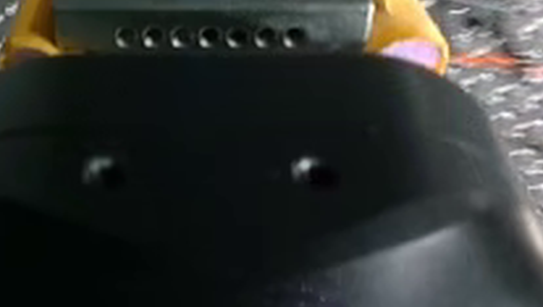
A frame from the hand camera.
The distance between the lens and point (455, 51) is 47.1 cm.
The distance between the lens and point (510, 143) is 50.0 cm.
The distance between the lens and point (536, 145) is 49.8 cm.
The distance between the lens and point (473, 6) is 45.5 cm.
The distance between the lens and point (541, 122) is 48.8 cm.
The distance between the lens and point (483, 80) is 47.8 cm.
